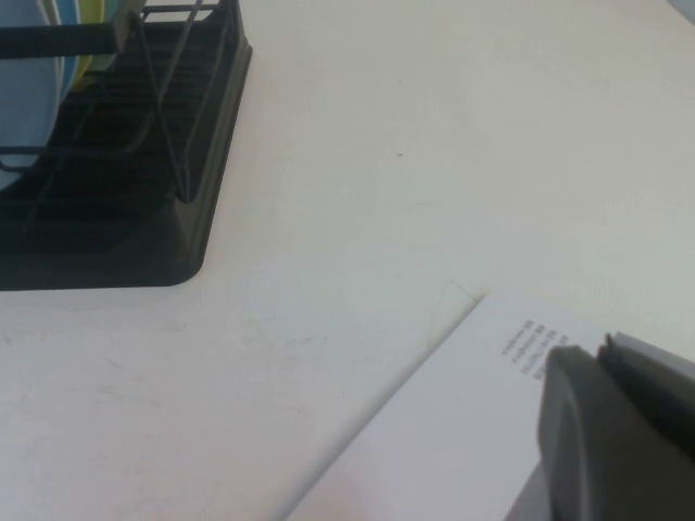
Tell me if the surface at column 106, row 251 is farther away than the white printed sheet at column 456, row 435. Yes.
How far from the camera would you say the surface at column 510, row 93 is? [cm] The camera is separated from the surface at column 510, row 93 by 47.4 cm.
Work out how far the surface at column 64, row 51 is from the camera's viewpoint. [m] From the viewpoint of this photo, the surface at column 64, row 51 is 0.263 m away.
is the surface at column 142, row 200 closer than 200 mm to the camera No.
